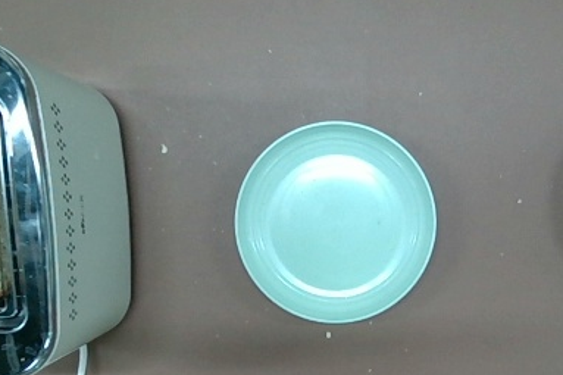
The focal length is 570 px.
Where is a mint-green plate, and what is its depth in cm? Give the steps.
Pixel: (335, 206)
Edges: (235, 222), (435, 222)
Apparent span = 435 - 235 = 200 px
Actual span ≈ 19.7 cm
Depth = focal length · actual span / apparent span = 570 · 19.7 / 200 = 56.1 cm
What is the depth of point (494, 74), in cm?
56.7
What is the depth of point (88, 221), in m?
0.474
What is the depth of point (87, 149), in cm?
47.5
